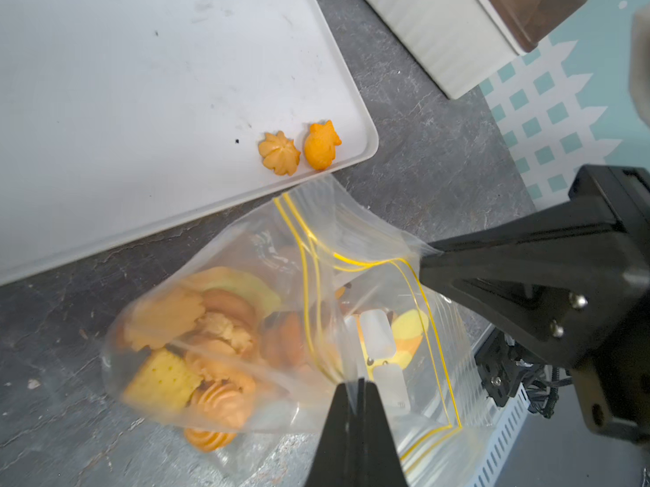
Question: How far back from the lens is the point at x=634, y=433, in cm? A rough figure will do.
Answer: I'd estimate 11 cm.

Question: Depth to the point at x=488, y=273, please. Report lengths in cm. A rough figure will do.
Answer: It's roughly 13 cm from the lens.

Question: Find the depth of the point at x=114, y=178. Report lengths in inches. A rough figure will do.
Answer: Looks like 9 in.

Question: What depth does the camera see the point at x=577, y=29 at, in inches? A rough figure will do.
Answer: Maybe 18 in.

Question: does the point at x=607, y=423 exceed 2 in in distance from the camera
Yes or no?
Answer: Yes.

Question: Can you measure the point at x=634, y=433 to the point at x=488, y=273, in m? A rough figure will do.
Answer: The distance is about 0.08 m.

